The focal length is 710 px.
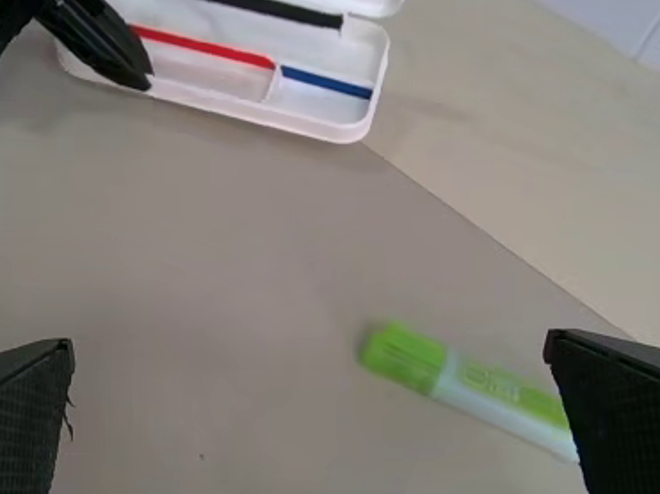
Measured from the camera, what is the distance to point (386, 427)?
307 mm

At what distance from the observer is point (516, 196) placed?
0.48m

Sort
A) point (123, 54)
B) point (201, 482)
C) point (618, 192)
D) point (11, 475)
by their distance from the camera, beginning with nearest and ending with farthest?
point (11, 475)
point (201, 482)
point (123, 54)
point (618, 192)

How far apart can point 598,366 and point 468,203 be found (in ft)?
1.20

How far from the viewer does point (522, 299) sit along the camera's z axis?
1.313ft

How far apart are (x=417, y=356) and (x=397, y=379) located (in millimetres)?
14

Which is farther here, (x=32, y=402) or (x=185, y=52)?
(x=185, y=52)

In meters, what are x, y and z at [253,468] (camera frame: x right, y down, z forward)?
(-0.030, 0.088, 0.271)

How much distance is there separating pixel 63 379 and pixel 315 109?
0.36 metres

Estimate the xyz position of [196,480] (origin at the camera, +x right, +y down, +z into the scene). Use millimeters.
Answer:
(-51, 89, 259)

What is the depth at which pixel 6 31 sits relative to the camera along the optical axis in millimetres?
337

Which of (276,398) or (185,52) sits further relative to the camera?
(185,52)

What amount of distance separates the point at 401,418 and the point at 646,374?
239 millimetres

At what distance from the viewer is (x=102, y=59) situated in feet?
1.19

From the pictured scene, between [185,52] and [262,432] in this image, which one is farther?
[185,52]

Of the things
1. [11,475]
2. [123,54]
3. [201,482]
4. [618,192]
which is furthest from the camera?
[618,192]

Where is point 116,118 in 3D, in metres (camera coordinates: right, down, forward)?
(-0.122, -0.074, 0.397)

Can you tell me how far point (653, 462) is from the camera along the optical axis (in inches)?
3.10

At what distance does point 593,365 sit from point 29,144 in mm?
339

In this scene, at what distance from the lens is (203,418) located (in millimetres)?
279

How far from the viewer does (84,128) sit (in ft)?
1.26

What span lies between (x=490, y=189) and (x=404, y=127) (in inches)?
2.83

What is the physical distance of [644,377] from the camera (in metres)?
0.08
